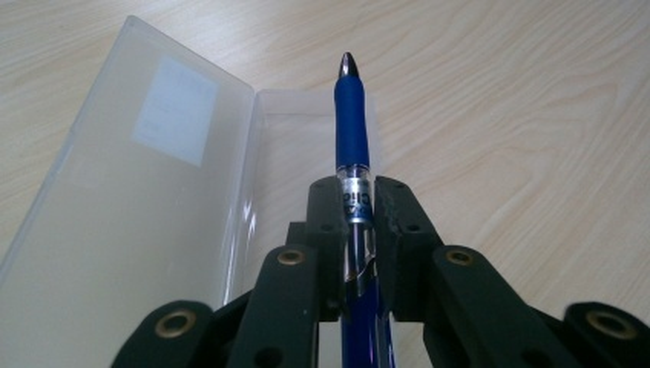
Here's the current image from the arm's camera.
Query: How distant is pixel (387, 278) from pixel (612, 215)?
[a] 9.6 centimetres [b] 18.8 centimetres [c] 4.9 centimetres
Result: b
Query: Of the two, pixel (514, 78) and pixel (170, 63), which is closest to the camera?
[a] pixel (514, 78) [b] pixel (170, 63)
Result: b
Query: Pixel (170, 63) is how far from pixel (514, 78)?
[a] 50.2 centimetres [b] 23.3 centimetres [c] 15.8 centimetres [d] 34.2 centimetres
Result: b
